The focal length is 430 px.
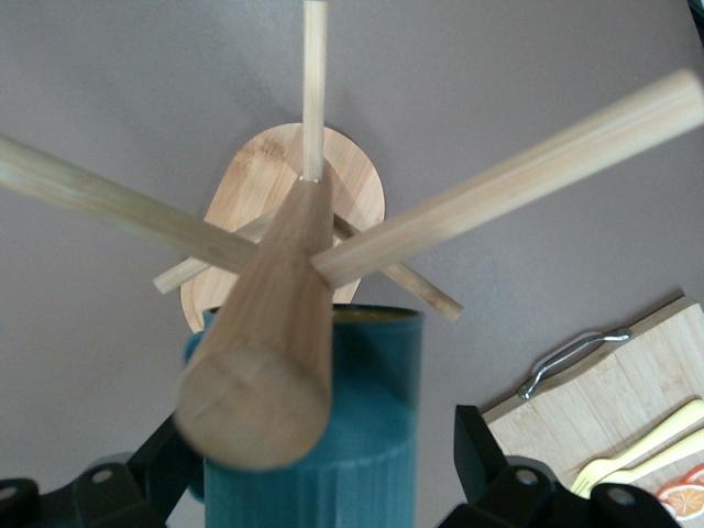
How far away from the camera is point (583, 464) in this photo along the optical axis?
0.44m

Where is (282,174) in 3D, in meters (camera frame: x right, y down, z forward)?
(-0.056, -0.073, 0.328)

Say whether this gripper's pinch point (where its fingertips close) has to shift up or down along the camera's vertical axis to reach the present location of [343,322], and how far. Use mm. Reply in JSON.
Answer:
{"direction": "up", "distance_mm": 47}

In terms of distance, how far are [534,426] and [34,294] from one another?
47.3cm

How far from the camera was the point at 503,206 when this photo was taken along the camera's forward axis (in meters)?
0.08

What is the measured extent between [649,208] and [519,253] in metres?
0.12

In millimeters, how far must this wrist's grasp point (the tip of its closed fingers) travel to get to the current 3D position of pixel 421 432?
299

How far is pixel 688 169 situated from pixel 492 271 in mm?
180

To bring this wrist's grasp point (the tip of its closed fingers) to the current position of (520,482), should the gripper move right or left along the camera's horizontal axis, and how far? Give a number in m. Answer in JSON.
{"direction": "right", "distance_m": 0.050}

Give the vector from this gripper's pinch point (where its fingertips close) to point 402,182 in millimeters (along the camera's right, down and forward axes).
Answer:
(48, -132, 180)

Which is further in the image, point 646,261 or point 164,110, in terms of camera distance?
point 646,261

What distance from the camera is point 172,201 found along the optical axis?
34.0 cm

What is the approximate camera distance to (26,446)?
0.41 metres

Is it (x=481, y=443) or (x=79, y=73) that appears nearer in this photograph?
(x=481, y=443)

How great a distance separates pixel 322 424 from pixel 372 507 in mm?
61

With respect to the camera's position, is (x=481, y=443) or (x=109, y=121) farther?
(x=109, y=121)

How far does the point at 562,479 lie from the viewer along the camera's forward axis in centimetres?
44.4

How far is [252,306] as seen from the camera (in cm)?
7.5

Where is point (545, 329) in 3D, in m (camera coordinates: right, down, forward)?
(0.178, 0.057, 0.398)

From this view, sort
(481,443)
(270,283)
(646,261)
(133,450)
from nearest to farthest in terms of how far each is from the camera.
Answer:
(270,283) < (481,443) < (646,261) < (133,450)

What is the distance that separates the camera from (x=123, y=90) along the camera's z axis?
0.31 m

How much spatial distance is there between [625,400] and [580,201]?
207 millimetres

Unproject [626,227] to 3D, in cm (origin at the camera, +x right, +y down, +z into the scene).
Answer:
(23.6, -3.6, 36.8)

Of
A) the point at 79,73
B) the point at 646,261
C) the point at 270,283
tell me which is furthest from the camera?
the point at 646,261

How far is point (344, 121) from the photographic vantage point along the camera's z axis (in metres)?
0.33

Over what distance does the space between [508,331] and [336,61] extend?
10.91 inches

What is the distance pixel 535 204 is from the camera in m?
0.36
